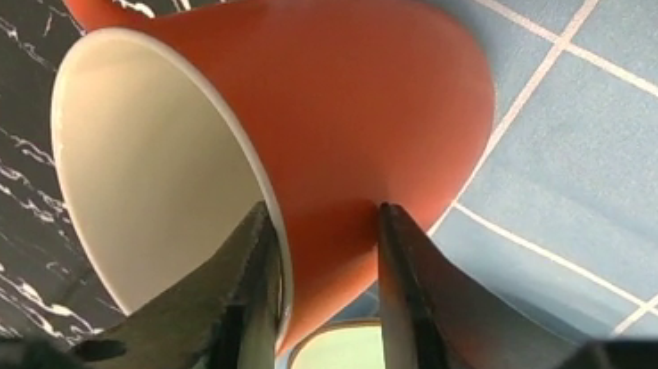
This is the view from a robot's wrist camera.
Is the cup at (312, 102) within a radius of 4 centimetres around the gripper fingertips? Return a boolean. True
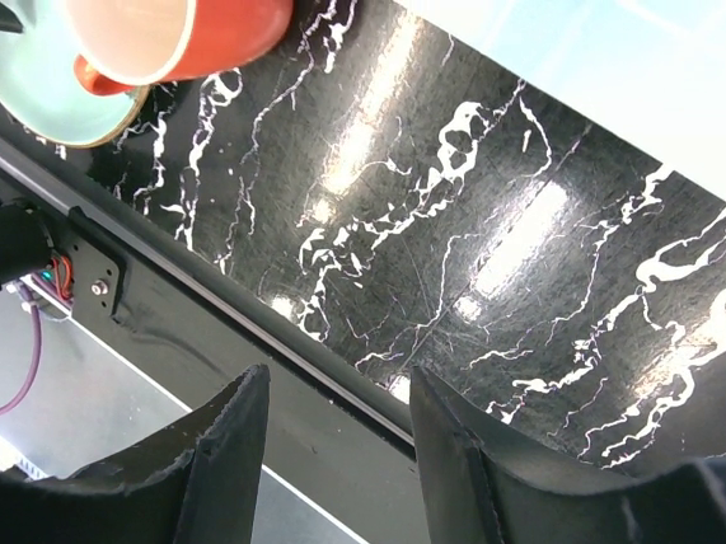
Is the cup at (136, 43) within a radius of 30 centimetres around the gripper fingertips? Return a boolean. True
